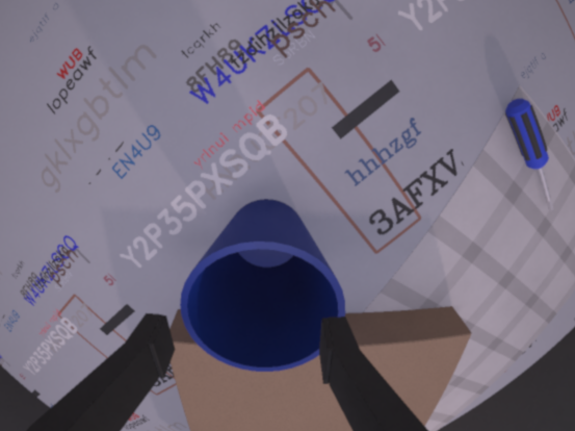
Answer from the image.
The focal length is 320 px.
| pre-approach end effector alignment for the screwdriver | right 176 mm, then up 75 mm |
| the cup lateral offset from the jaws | right 3 mm |
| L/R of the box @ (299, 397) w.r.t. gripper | right |
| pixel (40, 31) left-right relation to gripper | left |
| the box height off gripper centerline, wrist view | down 108 mm |
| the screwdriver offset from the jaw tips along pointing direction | 73 mm |
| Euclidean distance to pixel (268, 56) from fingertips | 142 mm |
